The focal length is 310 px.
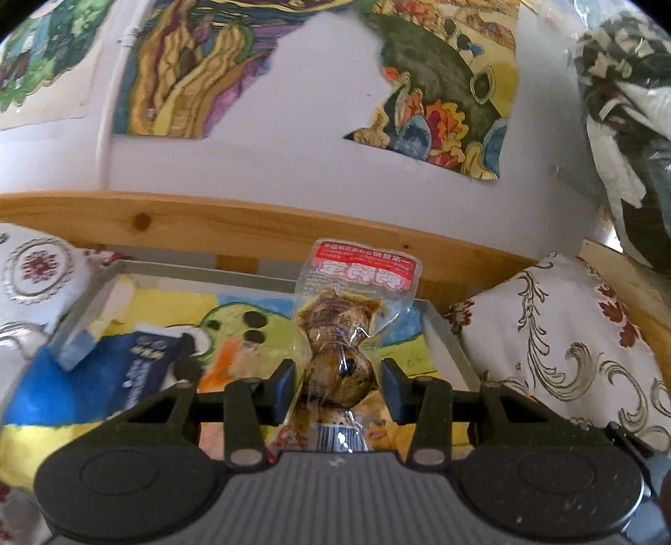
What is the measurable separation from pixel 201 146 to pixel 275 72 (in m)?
0.12

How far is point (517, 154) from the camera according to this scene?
0.39m

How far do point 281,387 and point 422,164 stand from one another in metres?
0.36

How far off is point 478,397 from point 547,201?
0.51 meters

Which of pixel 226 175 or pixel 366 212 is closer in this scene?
pixel 226 175

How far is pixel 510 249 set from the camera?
45.4cm

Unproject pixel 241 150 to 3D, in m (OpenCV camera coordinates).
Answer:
(-0.111, -0.161, 0.318)

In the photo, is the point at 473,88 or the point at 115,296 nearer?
the point at 115,296

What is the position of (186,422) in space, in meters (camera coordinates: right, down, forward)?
(-0.041, 0.035, 0.071)

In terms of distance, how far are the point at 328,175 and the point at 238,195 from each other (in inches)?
4.26

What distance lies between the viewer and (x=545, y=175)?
16.40 inches

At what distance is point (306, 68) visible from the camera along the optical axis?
0.964 ft

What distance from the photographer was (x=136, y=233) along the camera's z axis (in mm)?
263

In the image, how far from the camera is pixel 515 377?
23.3 cm

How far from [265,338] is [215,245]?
10.7 centimetres

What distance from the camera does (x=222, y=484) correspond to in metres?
0.05

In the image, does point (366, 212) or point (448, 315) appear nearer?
point (448, 315)

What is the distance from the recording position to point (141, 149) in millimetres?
284

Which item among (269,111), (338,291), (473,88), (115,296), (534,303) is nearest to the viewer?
(338,291)

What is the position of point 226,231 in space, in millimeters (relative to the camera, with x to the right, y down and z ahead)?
(-110, -59, 289)

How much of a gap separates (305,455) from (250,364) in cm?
16.2

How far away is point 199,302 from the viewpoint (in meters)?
0.29

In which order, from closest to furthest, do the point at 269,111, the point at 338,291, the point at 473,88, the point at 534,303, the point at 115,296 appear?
the point at 338,291 < the point at 115,296 < the point at 534,303 < the point at 269,111 < the point at 473,88
